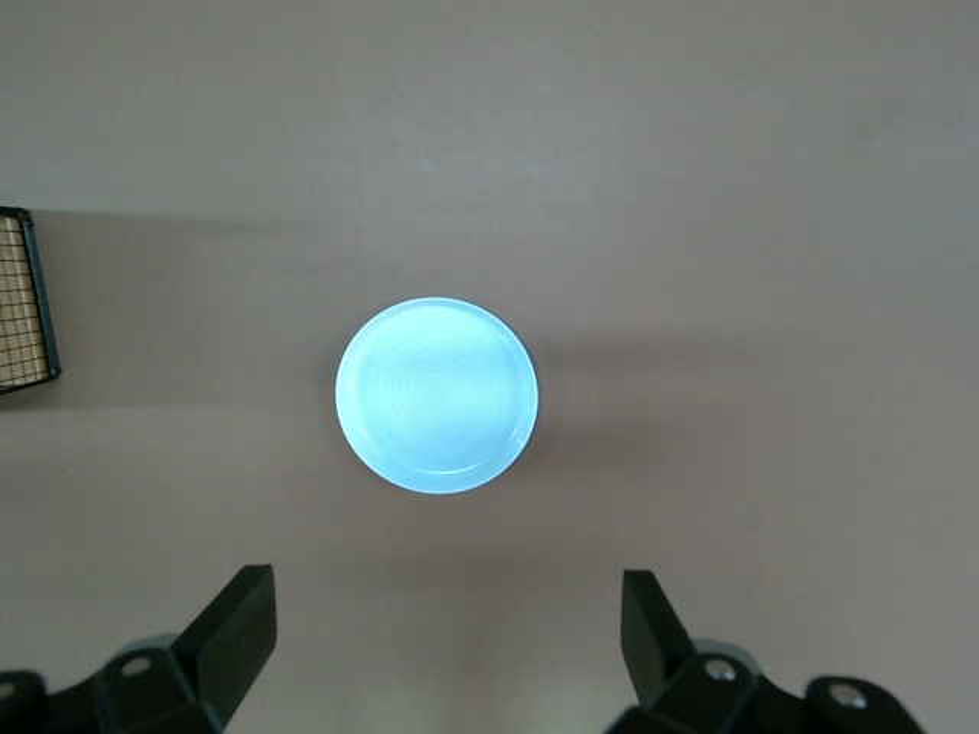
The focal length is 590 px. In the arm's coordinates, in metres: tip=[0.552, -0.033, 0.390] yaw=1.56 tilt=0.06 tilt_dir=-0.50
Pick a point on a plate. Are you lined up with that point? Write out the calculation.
Plate: pixel (436, 381)
Going straight down, the gripper lands at: (489, 363)
Error right in the picture ~ -0.049 m
Error up in the picture ~ -0.017 m
Picture right, in the arm's axes = (cos(yaw), sin(yaw)) = (cos(1.56), sin(1.56)) = (0.011, 1.000)
Picture up, in the arm's axes = (-sin(yaw), cos(yaw)) = (-1.000, 0.011)
Move = error right * picture right + error up * picture up = -0.049 * (0.011, 1.000) + (-0.017) * (-1.000, 0.011) = (0.016, -0.049) m
New position = tip + move = (0.552, -0.033) + (0.016, -0.049) = (0.568, -0.082) m
Distance to move = sqrt(0.016**2 + (-0.049)**2) = 0.052 m
Lined up (within 0.02 m)? 0.052 >= 0.02, so no
